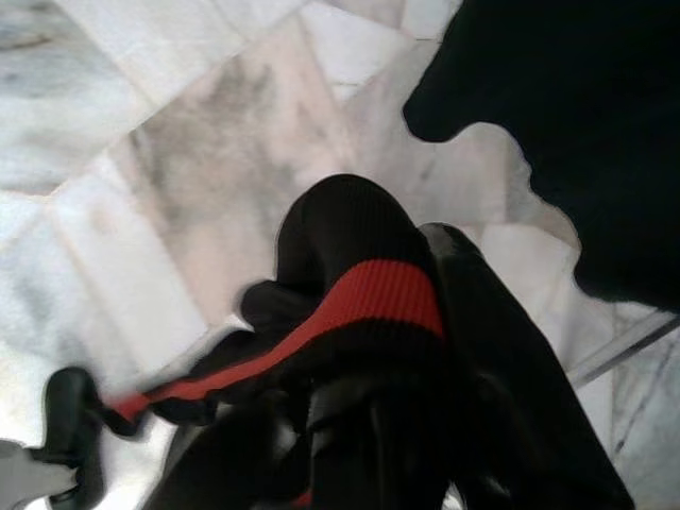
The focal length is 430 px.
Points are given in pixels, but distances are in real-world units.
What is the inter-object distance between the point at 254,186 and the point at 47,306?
0.338 metres

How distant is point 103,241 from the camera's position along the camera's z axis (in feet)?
2.040

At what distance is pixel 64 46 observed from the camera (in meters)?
0.648

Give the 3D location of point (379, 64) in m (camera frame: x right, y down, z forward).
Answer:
(0.061, -0.308, 0.704)

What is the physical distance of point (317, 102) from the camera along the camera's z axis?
2.245 ft

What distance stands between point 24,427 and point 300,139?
0.564m

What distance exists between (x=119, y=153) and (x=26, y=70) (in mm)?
186

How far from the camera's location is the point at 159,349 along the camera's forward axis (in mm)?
615

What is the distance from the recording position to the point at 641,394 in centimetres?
71.1

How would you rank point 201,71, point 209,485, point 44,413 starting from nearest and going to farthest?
point 209,485 → point 44,413 → point 201,71

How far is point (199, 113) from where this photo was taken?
0.660 m

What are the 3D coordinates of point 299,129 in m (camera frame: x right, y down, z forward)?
(-0.069, -0.193, 0.676)

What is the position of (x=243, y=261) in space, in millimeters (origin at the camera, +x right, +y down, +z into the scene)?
(-147, 15, 641)

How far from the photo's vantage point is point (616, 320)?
0.715 metres

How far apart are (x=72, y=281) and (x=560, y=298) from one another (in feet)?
2.458

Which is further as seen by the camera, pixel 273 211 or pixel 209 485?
pixel 273 211

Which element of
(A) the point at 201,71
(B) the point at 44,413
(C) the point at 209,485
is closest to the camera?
(C) the point at 209,485

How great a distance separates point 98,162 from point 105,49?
0.179m

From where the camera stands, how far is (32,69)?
2.096ft

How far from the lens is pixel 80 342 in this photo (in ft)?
1.983

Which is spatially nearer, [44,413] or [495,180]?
[44,413]

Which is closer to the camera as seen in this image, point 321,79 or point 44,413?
point 44,413

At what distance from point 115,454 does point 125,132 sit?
46.5cm
